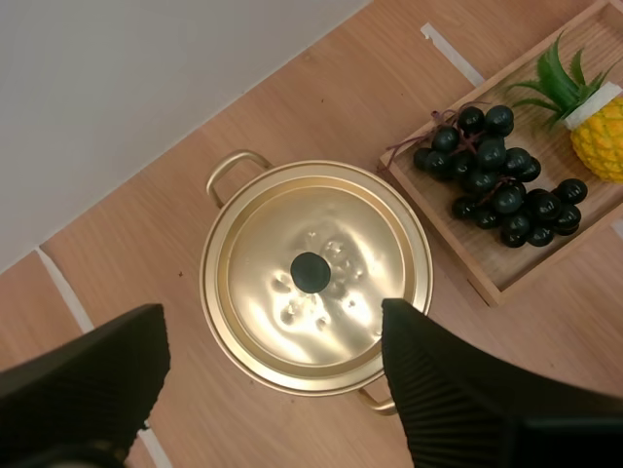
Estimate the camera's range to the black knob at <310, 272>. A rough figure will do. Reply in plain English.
From the viewpoint of this photo, the black knob at <310, 272> is 25 cm away.
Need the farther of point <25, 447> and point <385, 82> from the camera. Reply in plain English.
Given point <25, 447> and point <385, 82>, the farther one from the lens is point <385, 82>.
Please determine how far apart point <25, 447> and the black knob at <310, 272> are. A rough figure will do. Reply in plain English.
Straight-line distance, point <25, 447> to the black knob at <310, 272>: 19 cm.
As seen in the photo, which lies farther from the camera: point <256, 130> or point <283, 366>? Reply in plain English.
Given point <256, 130> and point <283, 366>, the farther one from the lens is point <256, 130>.
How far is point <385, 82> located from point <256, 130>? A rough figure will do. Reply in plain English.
Going straight from point <385, 82> to point <256, 130> covers 14 cm.
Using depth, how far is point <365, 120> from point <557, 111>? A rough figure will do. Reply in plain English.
As the crow flies, point <365, 120> to point <557, 111> is 16 cm.
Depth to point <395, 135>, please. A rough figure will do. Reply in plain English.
The distance from the camera to point <395, 135> is 37 cm.
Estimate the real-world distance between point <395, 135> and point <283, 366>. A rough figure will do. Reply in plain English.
The straight-line distance between point <395, 135> and point <283, 366> is 23 cm.
